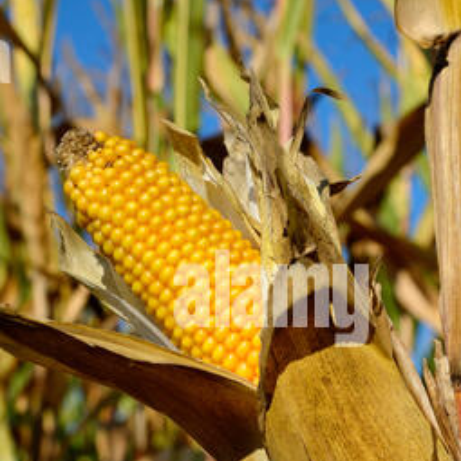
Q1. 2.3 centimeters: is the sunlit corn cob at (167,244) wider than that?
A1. Yes

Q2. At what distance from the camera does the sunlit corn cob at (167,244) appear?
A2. Around 54.8 centimeters

